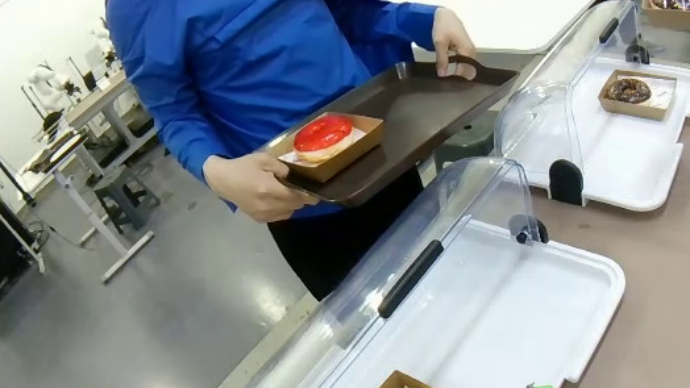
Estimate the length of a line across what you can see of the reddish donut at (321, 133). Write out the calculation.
Actual size ≈ 8.6 cm
Edges: (295, 146), (350, 119)
Size in pixels = √((350 − 295)² + (146 − 119)²) = 61 px
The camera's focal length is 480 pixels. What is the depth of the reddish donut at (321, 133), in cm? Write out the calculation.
Distance = focal length × actual size / size in pixels = 480 × 8.6 / 61 = 67.7 cm
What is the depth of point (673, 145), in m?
0.67
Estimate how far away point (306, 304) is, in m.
2.09
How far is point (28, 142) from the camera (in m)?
4.18
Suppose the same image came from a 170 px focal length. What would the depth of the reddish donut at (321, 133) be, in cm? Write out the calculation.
Distance = focal length × actual size / size in pixels = 170 × 8.6 / 61 = 24.0 cm
